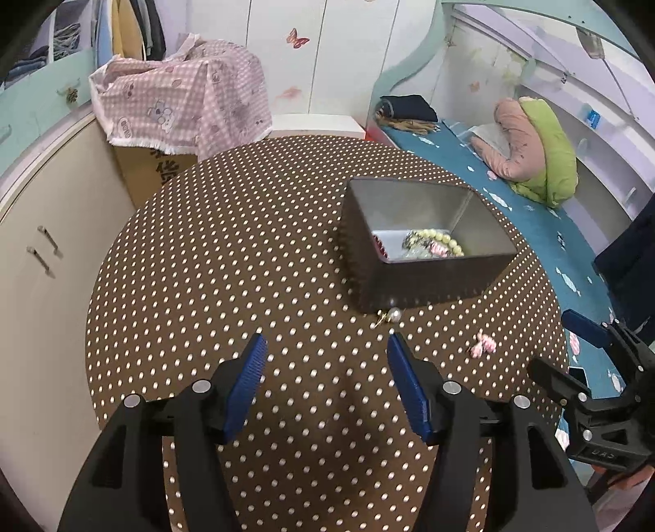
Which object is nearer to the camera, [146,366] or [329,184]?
[146,366]

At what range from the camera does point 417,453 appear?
0.140 metres

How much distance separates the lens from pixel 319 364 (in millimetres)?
177

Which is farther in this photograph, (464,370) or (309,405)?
(464,370)

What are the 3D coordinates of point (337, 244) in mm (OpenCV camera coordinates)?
(8, -30, 249)

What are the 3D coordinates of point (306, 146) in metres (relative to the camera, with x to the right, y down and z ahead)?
(-0.036, -0.207, 0.373)

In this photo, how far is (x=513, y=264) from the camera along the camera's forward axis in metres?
0.270

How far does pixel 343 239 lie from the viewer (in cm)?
23.2

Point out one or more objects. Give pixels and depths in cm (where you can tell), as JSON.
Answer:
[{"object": "pearl earring", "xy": [393, 314], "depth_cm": 20.1}, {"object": "metal tin", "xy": [425, 282], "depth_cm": 18.5}, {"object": "cream cabinet", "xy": [49, 253]}, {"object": "pink checked cloth", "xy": [184, 106], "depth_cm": 54.6}, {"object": "round polka-dot table", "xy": [245, 266], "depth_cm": 22.1}]

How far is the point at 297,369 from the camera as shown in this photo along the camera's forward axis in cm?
17.3

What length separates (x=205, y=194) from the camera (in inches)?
10.91

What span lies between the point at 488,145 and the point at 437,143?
1.112ft

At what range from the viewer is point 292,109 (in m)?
1.293

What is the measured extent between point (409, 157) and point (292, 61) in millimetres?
1237

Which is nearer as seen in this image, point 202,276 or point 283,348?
point 283,348

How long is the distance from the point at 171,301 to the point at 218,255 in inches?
2.50

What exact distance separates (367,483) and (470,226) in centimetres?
25.8

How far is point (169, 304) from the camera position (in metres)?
0.187
